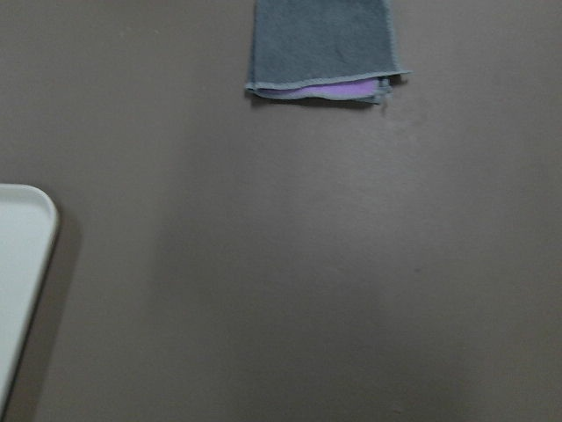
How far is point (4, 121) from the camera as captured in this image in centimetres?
32.1

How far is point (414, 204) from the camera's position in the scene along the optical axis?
0.328m

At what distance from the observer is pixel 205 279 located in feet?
0.990

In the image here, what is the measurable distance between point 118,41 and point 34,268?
0.648 feet

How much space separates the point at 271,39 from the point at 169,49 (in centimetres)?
8.8

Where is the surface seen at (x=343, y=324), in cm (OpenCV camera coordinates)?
(4.5, 8.5, 29.9)

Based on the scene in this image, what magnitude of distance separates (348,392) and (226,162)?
0.639 feet

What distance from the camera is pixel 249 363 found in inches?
11.35

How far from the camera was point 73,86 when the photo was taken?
0.333 meters

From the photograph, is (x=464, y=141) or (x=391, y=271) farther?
(x=464, y=141)

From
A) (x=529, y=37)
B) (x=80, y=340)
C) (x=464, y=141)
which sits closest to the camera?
(x=80, y=340)

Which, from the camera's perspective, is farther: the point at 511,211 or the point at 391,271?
the point at 511,211

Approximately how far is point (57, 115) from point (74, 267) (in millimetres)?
125

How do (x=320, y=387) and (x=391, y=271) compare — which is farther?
(x=391, y=271)

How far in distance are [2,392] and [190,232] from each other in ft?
0.527

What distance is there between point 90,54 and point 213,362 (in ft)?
0.885

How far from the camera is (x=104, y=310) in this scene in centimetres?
29.0

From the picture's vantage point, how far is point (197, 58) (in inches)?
13.67

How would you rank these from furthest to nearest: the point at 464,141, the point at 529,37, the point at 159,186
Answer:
the point at 529,37
the point at 464,141
the point at 159,186

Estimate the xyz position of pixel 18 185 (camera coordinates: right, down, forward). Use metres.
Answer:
(-0.197, -0.018, 0.303)

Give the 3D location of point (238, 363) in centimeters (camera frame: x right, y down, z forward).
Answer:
(-3.1, 10.9, 28.8)

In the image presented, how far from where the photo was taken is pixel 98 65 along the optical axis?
0.340 metres

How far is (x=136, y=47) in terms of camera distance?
13.63 inches
